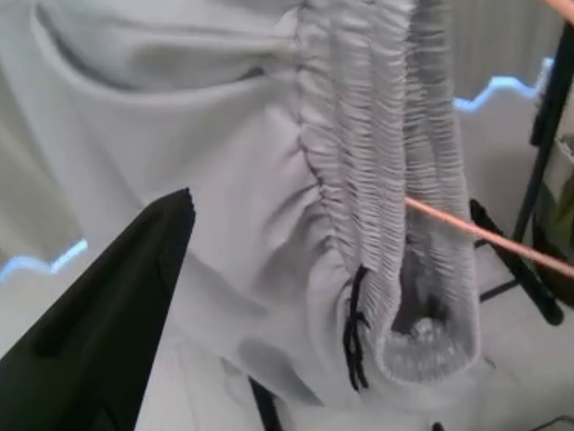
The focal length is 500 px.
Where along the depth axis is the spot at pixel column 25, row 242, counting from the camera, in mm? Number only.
1519
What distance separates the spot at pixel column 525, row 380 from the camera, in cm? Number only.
110.1
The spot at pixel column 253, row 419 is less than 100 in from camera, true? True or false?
True
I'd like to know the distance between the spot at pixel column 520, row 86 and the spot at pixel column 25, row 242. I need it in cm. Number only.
163.3
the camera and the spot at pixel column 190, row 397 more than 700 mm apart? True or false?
True
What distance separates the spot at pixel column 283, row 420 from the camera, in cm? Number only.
116.4
